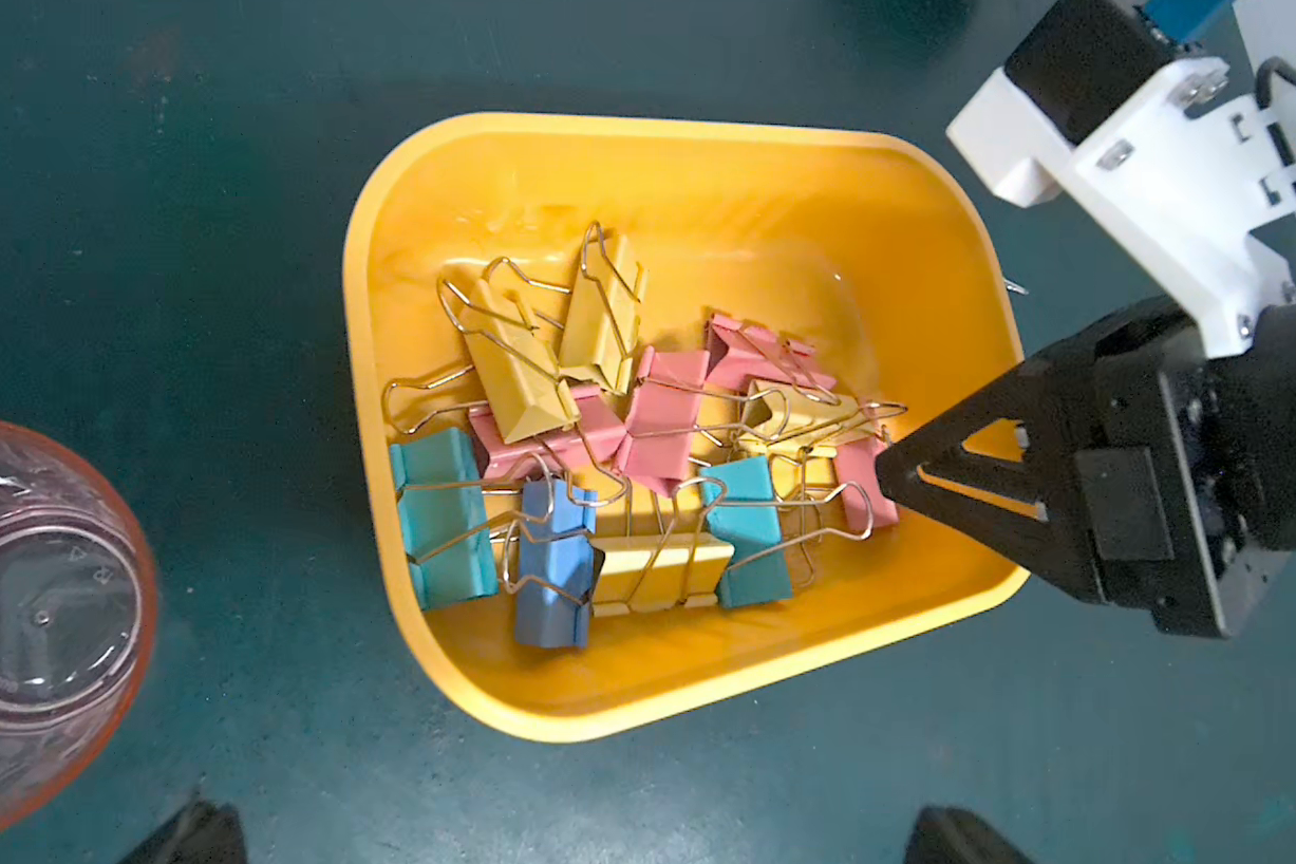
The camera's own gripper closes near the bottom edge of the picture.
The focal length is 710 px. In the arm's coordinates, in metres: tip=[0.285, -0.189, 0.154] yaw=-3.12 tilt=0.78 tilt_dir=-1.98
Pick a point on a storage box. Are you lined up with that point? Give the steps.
Storage box: pixel (669, 150)
Spot straight below the gripper: (405, 715)
Error right in the image: about 0.068 m
Error up in the image: about 0.167 m
Image right, in the arm's axes = (cos(yaw), sin(yaw)) = (cos(-3.12), sin(-3.12)) = (-1.000, -0.022)
Image up, in the arm's axes = (-sin(yaw), cos(yaw)) = (0.022, -1.000)
Move = error right * image right + error up * image up = 0.068 * (-1.000, -0.022) + 0.167 * (0.022, -1.000) = (-0.064, -0.168) m
New position = tip + move = (0.285, -0.189) + (-0.064, -0.168) = (0.221, -0.357) m
Length of the move = sqrt((-0.064)^2 + (-0.168)^2) = 0.180 m
Lined up (within 0.02 m)? 0.180 >= 0.02, so no
